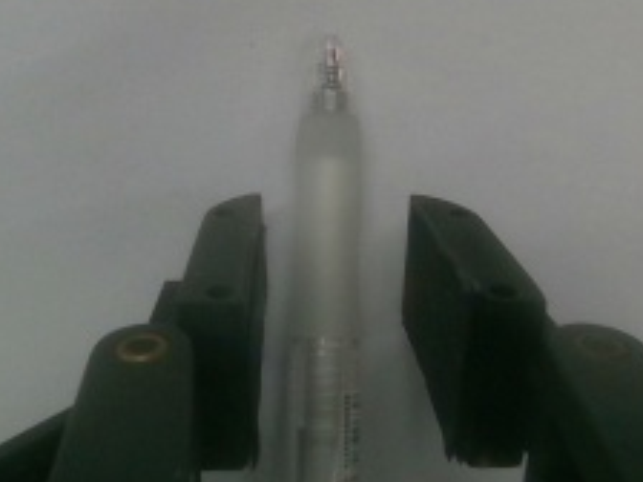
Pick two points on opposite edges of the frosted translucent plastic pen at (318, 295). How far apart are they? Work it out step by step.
Real span ≈ 1.0 cm
Endpoints: (293, 295), (356, 296)
Span in the image = √((356 - 293)² + (296 - 295)²) = 63 px
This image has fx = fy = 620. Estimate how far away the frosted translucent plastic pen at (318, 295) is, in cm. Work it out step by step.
Distance = focal length × real span / span in the image = 620 × 1.0 / 63 = 9.8 cm
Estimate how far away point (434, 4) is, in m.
0.120
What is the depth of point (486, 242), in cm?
7.9
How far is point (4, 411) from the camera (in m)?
0.104
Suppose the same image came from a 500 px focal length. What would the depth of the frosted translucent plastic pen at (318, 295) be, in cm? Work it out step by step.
Distance = focal length × real span / span in the image = 500 × 1.0 / 63 = 7.9 cm
